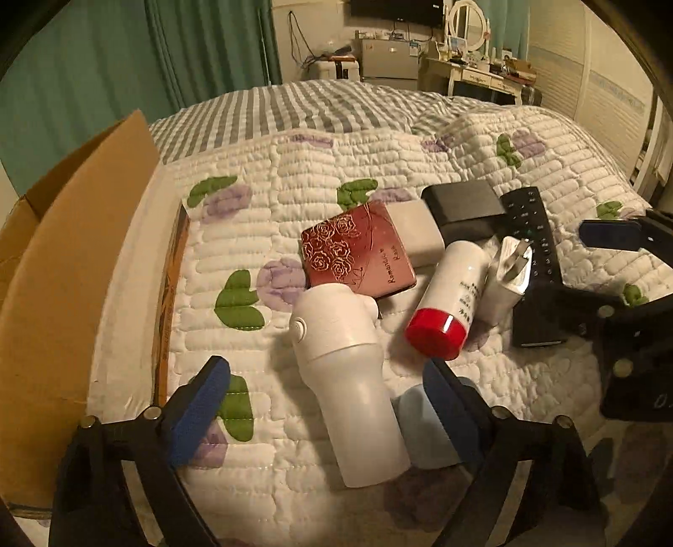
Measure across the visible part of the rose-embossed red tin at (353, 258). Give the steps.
Real size ≈ 6.8 cm
Opposite edges: (306, 278), (400, 240)
Apparent size = √((400 - 306)² + (278 - 240)²) = 101 px
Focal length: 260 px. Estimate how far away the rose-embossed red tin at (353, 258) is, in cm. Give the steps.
Depth = focal length · real size / apparent size = 260 · 6.8 / 101 = 17.5 cm
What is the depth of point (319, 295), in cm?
12.8
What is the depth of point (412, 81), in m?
1.305
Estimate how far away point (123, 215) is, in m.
0.099
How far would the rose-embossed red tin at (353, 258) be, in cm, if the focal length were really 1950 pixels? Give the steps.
Depth = focal length · real size / apparent size = 1950 · 6.8 / 101 = 131.3 cm
